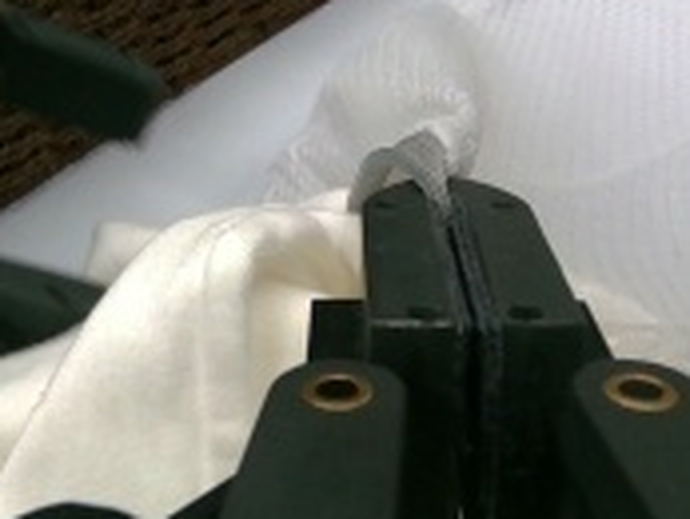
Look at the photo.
Q1. How much larger is the depth of pixel (185, 25) than that of pixel (604, 261)? A rough figure will do.
A1. 99 mm

Q2. Camera-wise, pixel (105, 57) or pixel (432, 493), which is closer?
A2. pixel (432, 493)

Q3. What distance is pixel (484, 93) from the camera at? A rough figure will do.
A3. 340 mm

Q4. Who is nearer to the camera, pixel (153, 409) or pixel (376, 385)?
A4. pixel (376, 385)

Q5. If I drew a straight line from pixel (105, 57) to pixel (484, 93), how long would it be? A rough figure will do.
A5. 172 mm

